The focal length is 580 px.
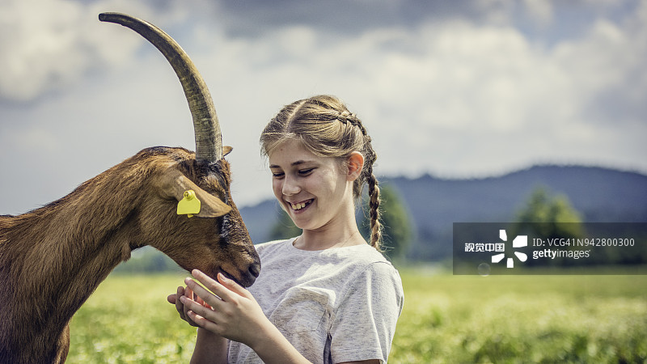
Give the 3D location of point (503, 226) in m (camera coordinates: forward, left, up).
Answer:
(75.44, -23.42, -5.74)

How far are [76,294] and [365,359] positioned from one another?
4.84 ft

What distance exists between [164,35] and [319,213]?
1.19 metres

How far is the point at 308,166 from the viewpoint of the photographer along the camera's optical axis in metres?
3.07

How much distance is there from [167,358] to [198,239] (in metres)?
1.53

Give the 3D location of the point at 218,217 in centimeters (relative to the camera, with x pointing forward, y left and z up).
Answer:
(297, 54, -18)

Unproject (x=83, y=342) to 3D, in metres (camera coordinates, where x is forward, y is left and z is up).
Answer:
(6.24, 2.58, -1.73)

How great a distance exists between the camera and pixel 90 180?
307 cm

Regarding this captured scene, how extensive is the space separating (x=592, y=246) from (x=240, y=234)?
71266mm

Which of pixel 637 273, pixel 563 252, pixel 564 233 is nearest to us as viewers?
pixel 637 273

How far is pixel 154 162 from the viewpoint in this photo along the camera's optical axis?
9.68ft

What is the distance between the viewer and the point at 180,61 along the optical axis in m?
2.86

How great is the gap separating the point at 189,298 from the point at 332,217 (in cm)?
91

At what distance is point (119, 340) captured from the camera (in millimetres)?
5453

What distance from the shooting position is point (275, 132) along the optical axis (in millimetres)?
3242

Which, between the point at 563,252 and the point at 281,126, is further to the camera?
the point at 563,252

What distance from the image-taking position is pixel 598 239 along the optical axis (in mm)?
58875

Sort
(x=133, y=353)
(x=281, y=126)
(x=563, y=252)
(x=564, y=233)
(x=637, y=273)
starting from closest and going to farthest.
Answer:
(x=281, y=126)
(x=133, y=353)
(x=637, y=273)
(x=563, y=252)
(x=564, y=233)

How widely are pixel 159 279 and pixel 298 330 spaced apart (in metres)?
25.7

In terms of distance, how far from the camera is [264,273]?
322 cm

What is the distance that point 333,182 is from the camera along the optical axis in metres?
3.13

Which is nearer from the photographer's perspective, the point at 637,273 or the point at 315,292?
the point at 315,292

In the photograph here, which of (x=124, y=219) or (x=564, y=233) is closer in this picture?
(x=124, y=219)
